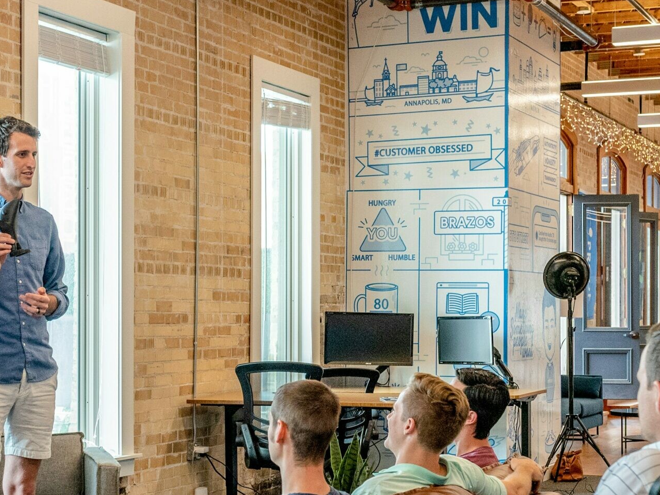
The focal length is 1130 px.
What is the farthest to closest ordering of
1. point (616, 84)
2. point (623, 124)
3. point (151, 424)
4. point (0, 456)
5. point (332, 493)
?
point (623, 124), point (616, 84), point (151, 424), point (0, 456), point (332, 493)

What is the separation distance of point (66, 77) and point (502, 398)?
3.32m

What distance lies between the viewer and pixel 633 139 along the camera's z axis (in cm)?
1765

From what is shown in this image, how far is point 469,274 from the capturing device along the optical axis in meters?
8.79

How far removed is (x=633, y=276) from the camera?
586 inches

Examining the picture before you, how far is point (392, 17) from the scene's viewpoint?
9.07m

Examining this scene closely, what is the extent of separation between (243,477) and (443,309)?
2168 mm

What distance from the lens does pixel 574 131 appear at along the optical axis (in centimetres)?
1486

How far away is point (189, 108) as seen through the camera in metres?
7.20

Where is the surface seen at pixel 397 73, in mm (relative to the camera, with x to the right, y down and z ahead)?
(529, -1373, 9034)

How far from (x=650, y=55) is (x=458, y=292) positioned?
25.2 ft

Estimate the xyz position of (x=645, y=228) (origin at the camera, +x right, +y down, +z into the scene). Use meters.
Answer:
(4.62, -0.28, 16.89)

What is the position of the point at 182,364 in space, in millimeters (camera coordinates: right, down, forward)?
(-929, 739, 7085)

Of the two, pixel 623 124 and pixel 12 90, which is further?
pixel 623 124

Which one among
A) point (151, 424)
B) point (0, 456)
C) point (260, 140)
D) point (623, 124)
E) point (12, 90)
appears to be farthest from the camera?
point (623, 124)

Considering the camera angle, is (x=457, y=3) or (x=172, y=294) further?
(x=457, y=3)

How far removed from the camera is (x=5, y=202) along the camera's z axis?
457cm

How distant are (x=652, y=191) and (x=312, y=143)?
12.1 meters

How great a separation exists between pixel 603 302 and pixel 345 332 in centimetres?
744

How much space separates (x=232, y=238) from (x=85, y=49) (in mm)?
1820

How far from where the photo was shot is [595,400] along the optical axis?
1129 centimetres

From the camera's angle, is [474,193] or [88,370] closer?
[88,370]

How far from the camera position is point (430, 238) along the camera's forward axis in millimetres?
8926
